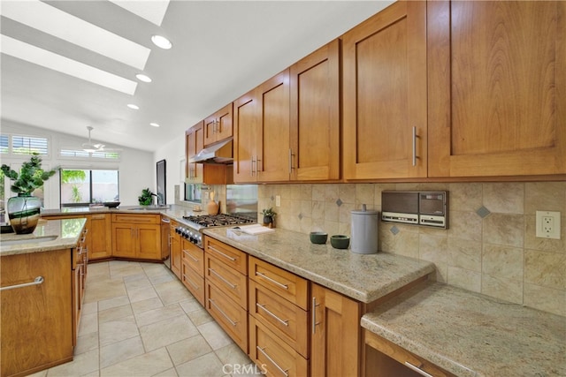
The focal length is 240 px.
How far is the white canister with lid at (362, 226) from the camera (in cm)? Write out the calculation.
Opposite edges: (365, 203), (363, 254)
Actual size: about 31.7 cm
Apparent size = sqrt((365 - 363)^2 + (254 - 203)^2) = 51 px
Depth = focal length * actual size / apparent size = 240 * 31.7 / 51 = 149.2 cm
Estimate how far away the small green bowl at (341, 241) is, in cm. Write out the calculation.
Opposite edges: (330, 242), (349, 242)
Actual size: about 13.3 cm
Apparent size = 349 - 330 = 19 px
Depth = focal length * actual size / apparent size = 240 * 13.3 / 19 = 168.0 cm
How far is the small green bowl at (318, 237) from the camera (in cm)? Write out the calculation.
Opposite edges: (309, 238), (327, 238)
Actual size: about 13.3 cm
Apparent size = 327 - 309 = 18 px
Depth = focal length * actual size / apparent size = 240 * 13.3 / 18 = 177.3 cm
